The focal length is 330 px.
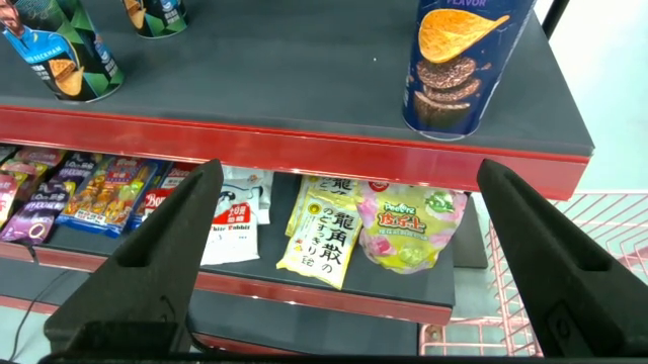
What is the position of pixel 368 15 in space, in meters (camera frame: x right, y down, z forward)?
(0.054, -0.202, 0.401)

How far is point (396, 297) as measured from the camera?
23.12 inches

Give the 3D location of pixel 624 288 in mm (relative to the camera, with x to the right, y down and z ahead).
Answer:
(65, 23, 71)

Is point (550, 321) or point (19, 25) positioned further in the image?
point (19, 25)

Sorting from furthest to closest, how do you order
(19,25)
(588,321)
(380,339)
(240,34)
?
(380,339), (240,34), (19,25), (588,321)

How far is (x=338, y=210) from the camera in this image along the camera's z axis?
2.178ft

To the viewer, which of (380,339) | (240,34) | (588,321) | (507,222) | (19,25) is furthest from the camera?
(380,339)

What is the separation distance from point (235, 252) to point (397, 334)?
0.38 metres

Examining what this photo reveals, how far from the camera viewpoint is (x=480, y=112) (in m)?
0.24

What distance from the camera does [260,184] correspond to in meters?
0.72

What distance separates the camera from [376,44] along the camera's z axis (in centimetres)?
35.5

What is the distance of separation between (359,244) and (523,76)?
0.42 meters

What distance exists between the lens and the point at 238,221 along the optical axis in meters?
0.67

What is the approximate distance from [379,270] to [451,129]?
41.5 cm

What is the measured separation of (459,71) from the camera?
21.3 centimetres

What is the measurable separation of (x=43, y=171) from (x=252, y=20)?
2.339 ft

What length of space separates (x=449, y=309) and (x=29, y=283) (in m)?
1.11

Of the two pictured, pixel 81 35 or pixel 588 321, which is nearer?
pixel 588 321

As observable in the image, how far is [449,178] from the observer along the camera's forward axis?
0.27 metres

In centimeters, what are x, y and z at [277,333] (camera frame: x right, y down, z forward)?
(-9.7, 32.4, 70.6)

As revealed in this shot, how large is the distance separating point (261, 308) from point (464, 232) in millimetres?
684

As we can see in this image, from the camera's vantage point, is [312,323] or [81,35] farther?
[312,323]

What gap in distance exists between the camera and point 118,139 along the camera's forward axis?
0.29m
